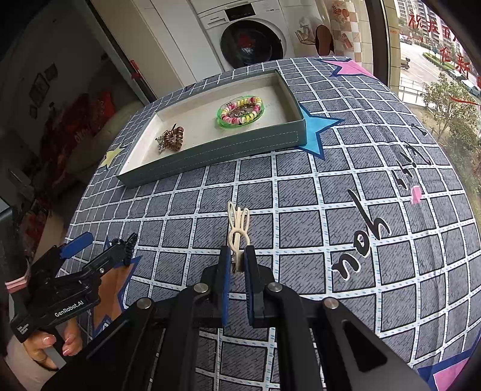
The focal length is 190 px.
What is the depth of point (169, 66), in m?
0.93
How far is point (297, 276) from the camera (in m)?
0.13
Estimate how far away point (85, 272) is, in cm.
11.7
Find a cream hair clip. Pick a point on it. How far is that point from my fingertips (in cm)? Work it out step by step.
Where the fingertips would meet: at (237, 256), depth ≈ 12.9 cm
Cream hair clip: at (237, 229), depth ≈ 14.0 cm
Ahead = object depth - fingertip depth = 14.0 - 12.9 = 1.1 cm
Right of the fingertips ≈ 0.1 cm
Down from the fingertips ≈ -1.9 cm
Straight-line distance = √(ahead² + right² + down²) = √(1.1² + 0.1² + (-1.9)²) = 2.2 cm
